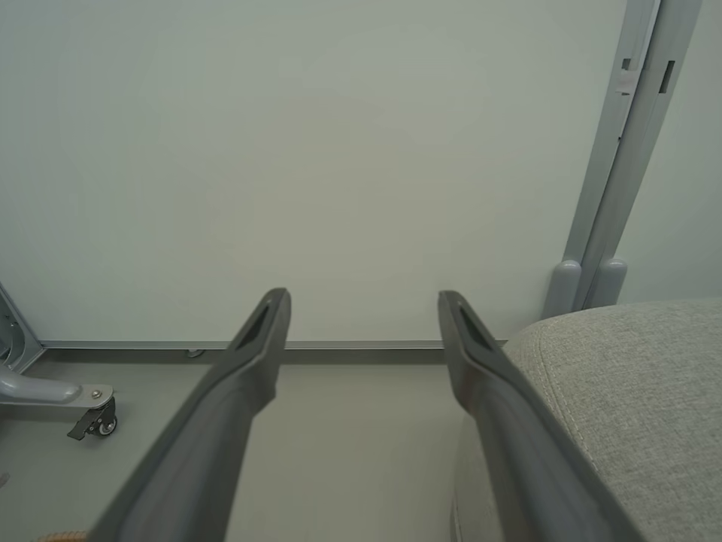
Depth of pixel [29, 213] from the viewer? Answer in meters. 0.53 m.
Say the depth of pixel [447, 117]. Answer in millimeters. 450 mm.
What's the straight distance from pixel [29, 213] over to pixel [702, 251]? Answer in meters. 1.00 m.
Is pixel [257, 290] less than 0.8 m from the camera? Yes.
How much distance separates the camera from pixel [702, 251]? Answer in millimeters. 528 mm.
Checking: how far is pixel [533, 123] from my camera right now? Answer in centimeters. 45 cm.
